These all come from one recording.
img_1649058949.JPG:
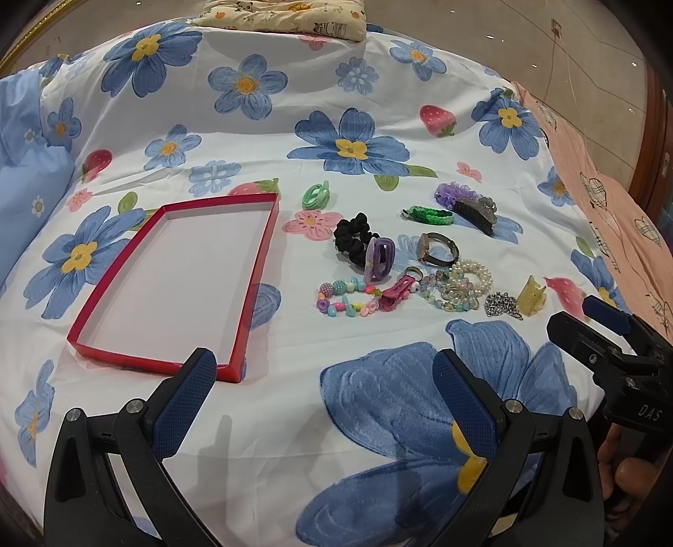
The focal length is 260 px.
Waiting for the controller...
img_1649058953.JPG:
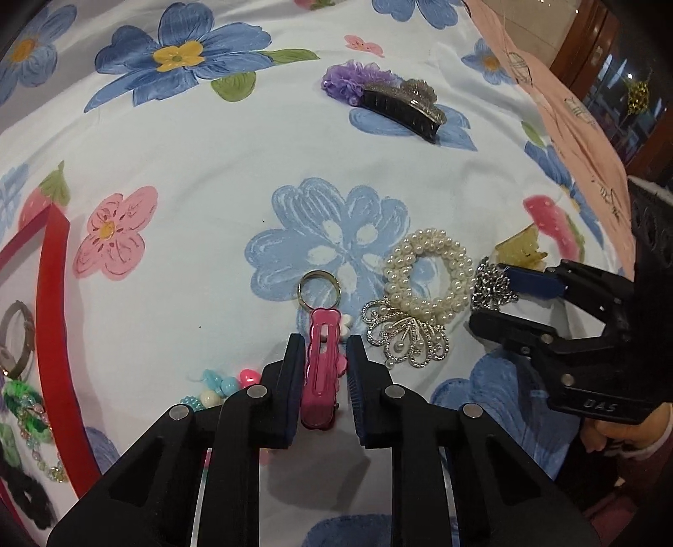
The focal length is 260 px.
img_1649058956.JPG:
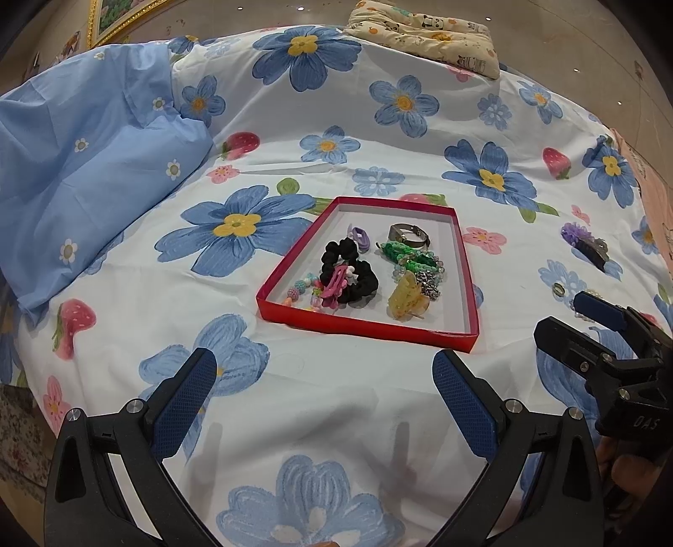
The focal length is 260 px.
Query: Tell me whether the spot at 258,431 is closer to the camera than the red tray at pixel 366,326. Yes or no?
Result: yes
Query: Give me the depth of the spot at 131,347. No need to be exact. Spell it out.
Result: twenty-one centimetres
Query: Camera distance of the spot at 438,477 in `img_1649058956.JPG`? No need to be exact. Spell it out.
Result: eleven centimetres
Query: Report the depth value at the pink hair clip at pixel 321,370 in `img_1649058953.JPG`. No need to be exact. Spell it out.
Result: eleven centimetres
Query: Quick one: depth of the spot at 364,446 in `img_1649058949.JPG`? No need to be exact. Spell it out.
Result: fourteen centimetres
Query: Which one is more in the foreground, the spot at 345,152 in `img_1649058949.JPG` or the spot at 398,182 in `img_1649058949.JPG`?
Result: the spot at 398,182 in `img_1649058949.JPG`
